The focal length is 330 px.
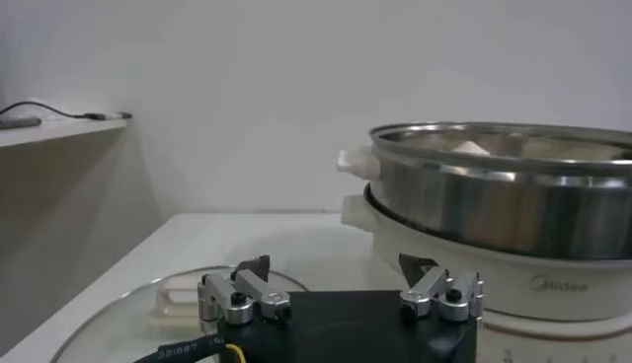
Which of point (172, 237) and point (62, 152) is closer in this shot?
point (172, 237)

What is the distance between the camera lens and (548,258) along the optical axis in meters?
0.24

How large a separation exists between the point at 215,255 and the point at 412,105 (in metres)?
0.49

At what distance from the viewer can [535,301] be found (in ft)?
0.82

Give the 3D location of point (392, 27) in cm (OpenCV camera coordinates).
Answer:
(15.0, -31.4, 63.8)

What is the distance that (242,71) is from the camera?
2.228 ft

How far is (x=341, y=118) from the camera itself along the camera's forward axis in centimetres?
69.4

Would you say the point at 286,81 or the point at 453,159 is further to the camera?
the point at 286,81

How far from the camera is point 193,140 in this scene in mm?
725

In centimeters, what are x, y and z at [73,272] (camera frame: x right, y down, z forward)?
(-62.9, 22.3, 83.7)

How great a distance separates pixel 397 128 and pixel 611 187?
267 millimetres

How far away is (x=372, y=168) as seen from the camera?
334 mm

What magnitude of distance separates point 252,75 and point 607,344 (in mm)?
663

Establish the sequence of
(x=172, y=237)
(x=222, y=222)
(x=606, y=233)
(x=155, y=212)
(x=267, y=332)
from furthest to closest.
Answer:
1. (x=155, y=212)
2. (x=222, y=222)
3. (x=172, y=237)
4. (x=606, y=233)
5. (x=267, y=332)

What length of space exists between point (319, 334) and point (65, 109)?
84.4 centimetres

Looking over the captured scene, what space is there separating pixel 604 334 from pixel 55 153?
3.238 feet

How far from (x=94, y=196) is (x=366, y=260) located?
0.67 m

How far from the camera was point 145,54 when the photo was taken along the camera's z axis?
26.79 inches

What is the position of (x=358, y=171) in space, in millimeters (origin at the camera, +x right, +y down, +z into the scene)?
(45, -16, 341)

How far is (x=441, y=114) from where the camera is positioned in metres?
0.68

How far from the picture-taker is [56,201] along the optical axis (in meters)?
0.78

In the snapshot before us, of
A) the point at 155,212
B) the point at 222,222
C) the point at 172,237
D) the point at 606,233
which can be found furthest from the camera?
the point at 155,212

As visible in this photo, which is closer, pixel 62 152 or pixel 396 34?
pixel 396 34
